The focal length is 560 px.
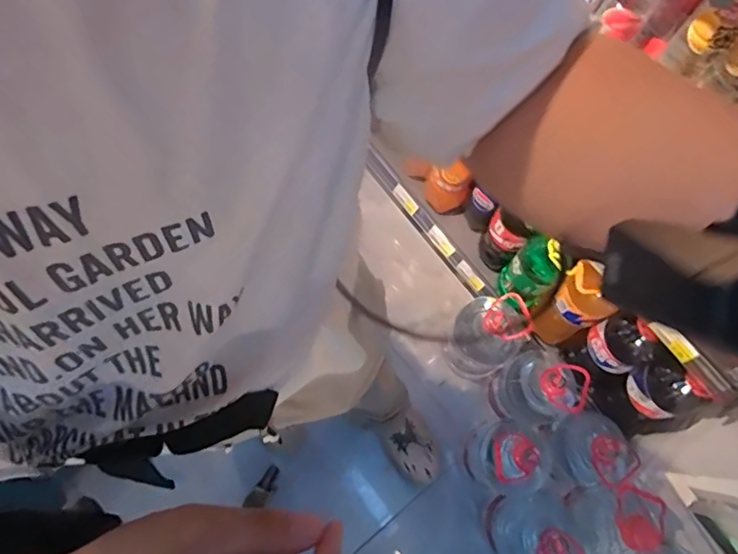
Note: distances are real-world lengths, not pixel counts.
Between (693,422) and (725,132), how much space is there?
1.06 m

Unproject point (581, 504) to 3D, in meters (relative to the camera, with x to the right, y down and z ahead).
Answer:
(0.470, 0.499, 1.219)

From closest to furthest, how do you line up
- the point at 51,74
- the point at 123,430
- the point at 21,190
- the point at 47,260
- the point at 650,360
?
1. the point at 51,74
2. the point at 21,190
3. the point at 47,260
4. the point at 123,430
5. the point at 650,360

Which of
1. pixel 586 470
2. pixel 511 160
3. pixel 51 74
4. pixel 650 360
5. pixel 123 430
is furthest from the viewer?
pixel 586 470

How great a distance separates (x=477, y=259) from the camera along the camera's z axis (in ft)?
4.54

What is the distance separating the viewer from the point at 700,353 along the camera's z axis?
36.04 inches

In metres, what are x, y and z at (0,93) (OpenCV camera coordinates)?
(-0.098, -0.049, 0.149)

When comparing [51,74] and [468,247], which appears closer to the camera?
[51,74]

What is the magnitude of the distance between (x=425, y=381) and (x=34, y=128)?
137.6 centimetres

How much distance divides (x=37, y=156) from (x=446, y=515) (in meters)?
1.47

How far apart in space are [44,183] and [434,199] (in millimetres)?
1279

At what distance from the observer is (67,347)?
24.9cm

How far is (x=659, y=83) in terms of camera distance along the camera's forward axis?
0.25 metres

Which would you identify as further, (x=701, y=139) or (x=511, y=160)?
(x=511, y=160)

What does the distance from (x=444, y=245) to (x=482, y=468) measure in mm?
539

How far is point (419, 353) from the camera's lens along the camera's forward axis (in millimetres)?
1489

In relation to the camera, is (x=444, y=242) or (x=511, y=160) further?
(x=444, y=242)

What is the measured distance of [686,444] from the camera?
3.517 ft

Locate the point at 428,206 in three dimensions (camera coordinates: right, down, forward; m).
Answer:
(0.155, -0.181, 1.416)

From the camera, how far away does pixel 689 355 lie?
92.3 centimetres

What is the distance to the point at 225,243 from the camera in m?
0.24

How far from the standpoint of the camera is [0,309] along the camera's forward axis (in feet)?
0.71

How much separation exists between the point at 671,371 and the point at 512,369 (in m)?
0.39
